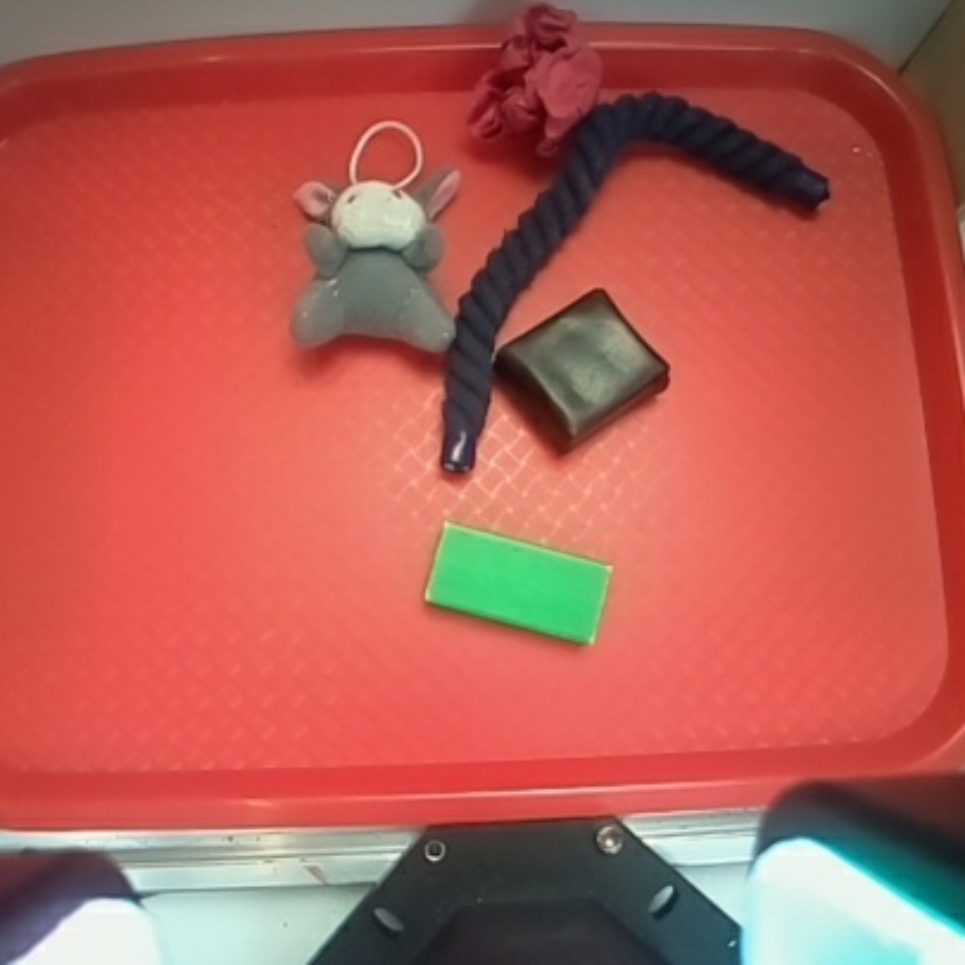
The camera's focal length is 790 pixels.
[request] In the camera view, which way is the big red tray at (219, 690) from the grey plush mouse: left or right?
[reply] left
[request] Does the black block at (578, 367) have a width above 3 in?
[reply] no
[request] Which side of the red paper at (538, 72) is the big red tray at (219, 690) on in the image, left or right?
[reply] left
